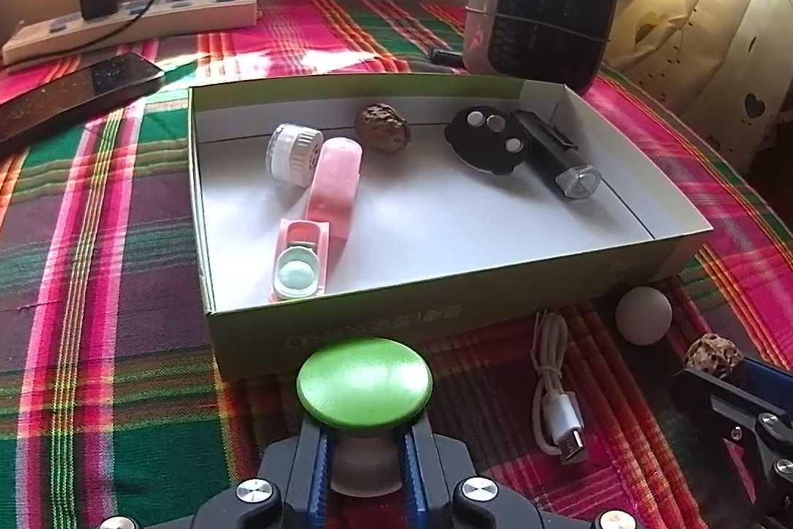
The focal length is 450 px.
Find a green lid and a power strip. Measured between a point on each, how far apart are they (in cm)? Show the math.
Green lid: pixel (364, 383), depth ≈ 10.7 cm
Power strip: pixel (230, 8), depth ≈ 34.3 cm
Gap across the image ≈ 30.0 cm
Depth gap = 34.3 - 10.7 = 23.6 cm
Distance = √(gap across the image² + depth gap²) = √(30.0² + 23.6²) = 38.2 cm
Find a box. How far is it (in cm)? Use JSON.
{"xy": [450, 247], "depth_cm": 19.4}
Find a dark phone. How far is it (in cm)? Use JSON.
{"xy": [91, 91], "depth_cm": 24.0}
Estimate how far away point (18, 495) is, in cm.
10.3
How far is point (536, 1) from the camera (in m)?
0.26
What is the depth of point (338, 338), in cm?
13.8
